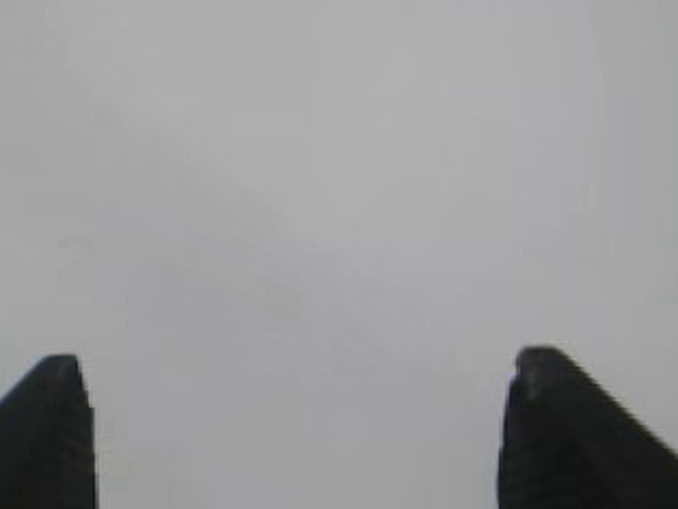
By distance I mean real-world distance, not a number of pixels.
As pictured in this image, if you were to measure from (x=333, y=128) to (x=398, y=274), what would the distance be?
0.062 meters

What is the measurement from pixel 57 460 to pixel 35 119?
309 millimetres

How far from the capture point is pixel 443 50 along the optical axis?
415mm

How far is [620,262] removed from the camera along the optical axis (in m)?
0.422

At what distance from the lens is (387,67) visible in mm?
411

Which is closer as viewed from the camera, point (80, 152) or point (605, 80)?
point (80, 152)

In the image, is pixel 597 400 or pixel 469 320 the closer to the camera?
pixel 597 400

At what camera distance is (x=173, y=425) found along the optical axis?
1.291 feet

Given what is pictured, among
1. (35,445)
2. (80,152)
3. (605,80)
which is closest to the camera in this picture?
(35,445)

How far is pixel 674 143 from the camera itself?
1.403ft

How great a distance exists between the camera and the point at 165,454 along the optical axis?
0.393 meters

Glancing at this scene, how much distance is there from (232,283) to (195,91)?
0.244 ft

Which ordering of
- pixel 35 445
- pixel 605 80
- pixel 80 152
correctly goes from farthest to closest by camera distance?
1. pixel 605 80
2. pixel 80 152
3. pixel 35 445

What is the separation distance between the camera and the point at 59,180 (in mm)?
391

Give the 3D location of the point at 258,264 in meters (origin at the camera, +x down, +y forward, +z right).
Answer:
(0.004, 0.400, -0.031)

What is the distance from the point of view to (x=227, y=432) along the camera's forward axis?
396 millimetres

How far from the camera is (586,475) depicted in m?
0.094

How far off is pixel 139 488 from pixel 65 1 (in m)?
0.183

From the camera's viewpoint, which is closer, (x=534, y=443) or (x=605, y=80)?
(x=534, y=443)

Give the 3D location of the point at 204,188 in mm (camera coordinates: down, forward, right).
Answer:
(-25, 398, -51)

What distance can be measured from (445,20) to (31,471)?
1.138 feet

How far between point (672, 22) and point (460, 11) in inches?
3.45

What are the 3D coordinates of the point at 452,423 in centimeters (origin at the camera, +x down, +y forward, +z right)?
(6.3, 40.9, 4.3)
